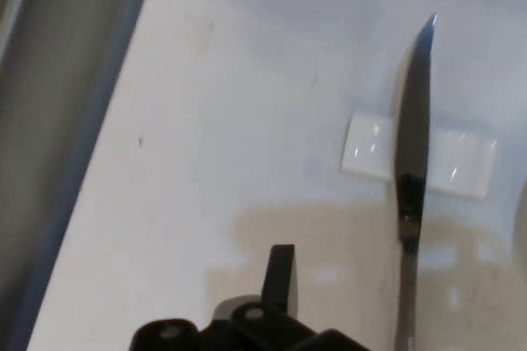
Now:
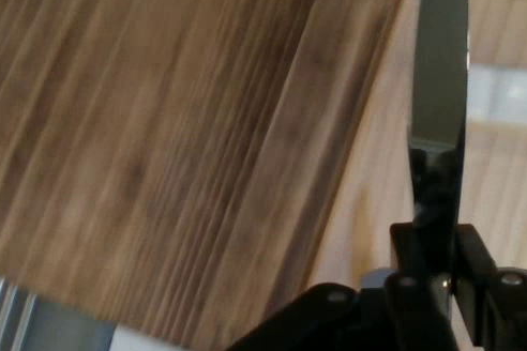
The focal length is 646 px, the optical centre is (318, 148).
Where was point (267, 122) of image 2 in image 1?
out of view
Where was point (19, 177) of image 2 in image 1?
out of view
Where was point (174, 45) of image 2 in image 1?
out of view
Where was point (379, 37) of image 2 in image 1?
out of view
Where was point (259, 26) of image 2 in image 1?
out of view
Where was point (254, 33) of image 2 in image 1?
out of view
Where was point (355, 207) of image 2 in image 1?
out of view
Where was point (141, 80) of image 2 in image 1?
out of view
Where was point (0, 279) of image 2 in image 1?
out of view
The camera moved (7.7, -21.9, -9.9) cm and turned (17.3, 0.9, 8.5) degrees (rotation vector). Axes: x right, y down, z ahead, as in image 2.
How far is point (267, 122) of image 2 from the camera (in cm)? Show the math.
Same point in image 1: out of view, so can't triangulate
Estimated depth ≈ 39.0 cm
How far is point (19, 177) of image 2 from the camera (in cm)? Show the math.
Same point in image 1: out of view, so can't triangulate
Estimated depth ≈ 42.1 cm
